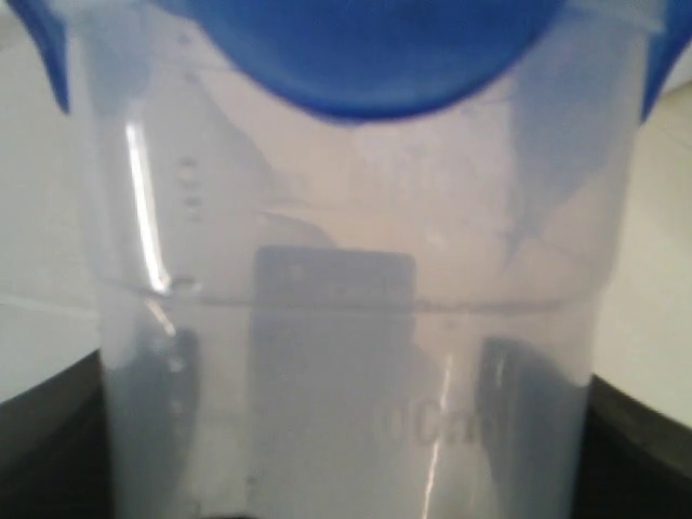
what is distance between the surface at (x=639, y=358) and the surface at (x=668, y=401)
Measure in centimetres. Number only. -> 2.8
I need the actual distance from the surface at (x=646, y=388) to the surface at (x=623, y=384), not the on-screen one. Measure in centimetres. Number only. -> 1.1
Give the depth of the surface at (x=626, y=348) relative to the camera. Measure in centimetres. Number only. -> 24.6
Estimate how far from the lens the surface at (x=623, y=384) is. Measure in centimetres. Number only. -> 26.5
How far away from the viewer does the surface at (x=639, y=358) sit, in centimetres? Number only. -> 24.2
